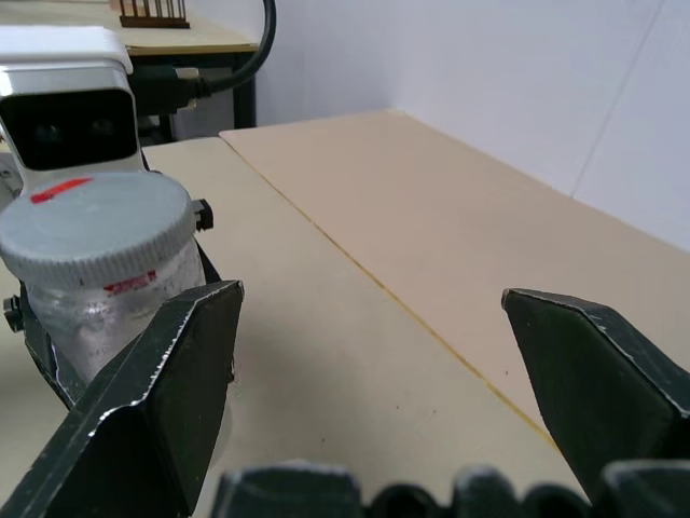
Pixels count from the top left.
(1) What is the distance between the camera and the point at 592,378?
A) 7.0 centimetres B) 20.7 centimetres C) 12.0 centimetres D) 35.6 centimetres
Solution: A)
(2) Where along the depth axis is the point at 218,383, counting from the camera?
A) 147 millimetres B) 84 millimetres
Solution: B)
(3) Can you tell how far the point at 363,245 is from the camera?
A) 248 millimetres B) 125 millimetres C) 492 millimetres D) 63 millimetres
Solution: C)
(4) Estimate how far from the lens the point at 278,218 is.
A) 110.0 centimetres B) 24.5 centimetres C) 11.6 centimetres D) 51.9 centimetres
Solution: D)
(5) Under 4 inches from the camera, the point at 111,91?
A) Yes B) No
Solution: B)
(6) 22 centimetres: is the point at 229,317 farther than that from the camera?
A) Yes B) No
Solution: B)
